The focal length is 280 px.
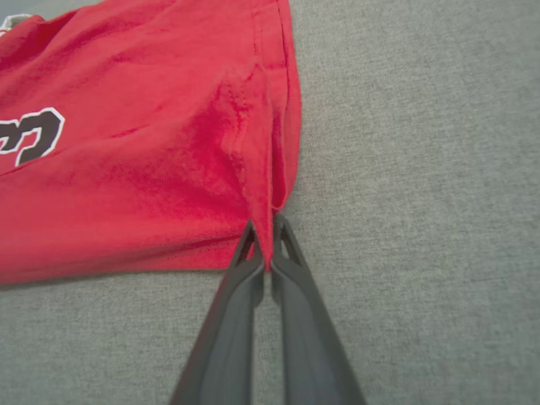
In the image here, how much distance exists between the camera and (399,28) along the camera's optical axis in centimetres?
15.4

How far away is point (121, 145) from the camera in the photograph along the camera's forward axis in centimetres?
13.7

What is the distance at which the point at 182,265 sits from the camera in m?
0.123

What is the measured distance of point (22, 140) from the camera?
16.6 cm

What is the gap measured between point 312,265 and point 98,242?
0.328 ft

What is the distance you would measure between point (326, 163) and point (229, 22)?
0.118m

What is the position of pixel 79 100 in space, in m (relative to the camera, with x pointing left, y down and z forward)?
(0.120, -0.064, 0.167)

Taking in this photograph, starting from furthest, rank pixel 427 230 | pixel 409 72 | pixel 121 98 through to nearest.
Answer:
1. pixel 121 98
2. pixel 409 72
3. pixel 427 230

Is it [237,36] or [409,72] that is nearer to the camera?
[409,72]

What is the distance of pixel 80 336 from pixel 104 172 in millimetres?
80

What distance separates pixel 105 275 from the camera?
13.0cm

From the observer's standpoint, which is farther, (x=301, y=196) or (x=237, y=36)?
(x=237, y=36)

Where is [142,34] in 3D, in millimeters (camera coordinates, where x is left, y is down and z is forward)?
(83, -110, 176)

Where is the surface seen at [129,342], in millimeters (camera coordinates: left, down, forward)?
(63, 63, 121)

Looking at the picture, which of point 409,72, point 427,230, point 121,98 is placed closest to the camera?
point 427,230

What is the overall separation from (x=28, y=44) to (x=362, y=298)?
0.989 feet

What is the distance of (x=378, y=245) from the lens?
0.369 ft

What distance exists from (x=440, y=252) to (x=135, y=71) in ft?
0.615

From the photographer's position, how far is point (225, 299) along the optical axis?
69 millimetres

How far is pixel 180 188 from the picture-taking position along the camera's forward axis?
0.129 metres

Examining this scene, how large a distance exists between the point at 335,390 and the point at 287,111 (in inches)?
4.62

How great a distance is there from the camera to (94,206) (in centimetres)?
13.7

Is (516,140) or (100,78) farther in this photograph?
(100,78)
